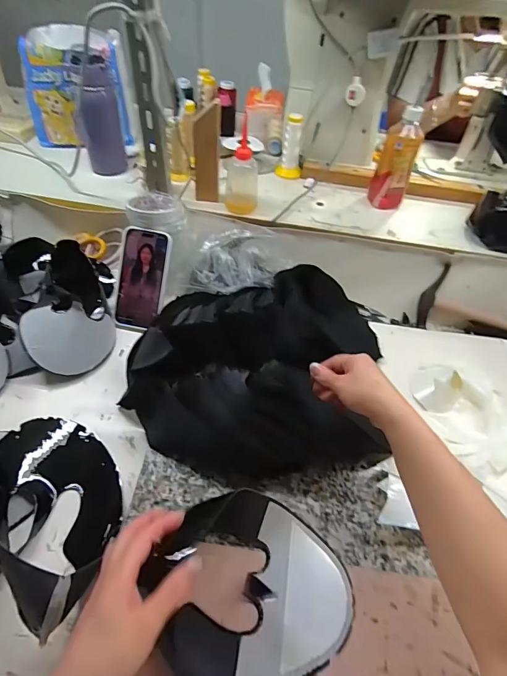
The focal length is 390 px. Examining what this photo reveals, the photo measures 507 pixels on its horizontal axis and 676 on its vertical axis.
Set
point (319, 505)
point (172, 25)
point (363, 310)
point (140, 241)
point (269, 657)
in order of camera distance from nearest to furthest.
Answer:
point (269, 657) → point (319, 505) → point (140, 241) → point (363, 310) → point (172, 25)

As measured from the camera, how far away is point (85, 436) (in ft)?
1.74

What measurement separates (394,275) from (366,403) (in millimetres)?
415

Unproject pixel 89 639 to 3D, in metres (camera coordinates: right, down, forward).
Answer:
(-0.123, 0.226, 0.290)

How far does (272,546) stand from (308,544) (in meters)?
0.04

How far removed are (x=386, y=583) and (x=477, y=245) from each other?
24.36 inches

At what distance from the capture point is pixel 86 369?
59.4cm

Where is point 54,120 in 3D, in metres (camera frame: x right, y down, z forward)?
(-0.445, -0.487, 0.866)

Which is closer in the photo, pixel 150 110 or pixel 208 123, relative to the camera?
pixel 150 110

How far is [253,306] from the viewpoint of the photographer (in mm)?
583

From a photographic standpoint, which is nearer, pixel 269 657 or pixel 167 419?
pixel 269 657

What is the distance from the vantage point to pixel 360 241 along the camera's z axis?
75.4 centimetres

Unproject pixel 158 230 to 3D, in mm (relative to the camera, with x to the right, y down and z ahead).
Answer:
(-158, -179, 644)

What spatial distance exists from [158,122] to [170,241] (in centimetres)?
18.1

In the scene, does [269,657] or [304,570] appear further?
[304,570]

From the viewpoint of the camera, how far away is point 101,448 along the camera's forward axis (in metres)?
0.52

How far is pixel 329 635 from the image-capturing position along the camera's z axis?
387 mm

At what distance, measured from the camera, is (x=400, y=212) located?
803mm

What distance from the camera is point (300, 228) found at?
74.9cm

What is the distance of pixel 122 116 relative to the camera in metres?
0.88

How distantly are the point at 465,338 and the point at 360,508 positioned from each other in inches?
15.34

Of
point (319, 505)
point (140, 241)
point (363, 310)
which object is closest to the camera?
point (319, 505)

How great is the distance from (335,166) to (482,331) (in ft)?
1.58
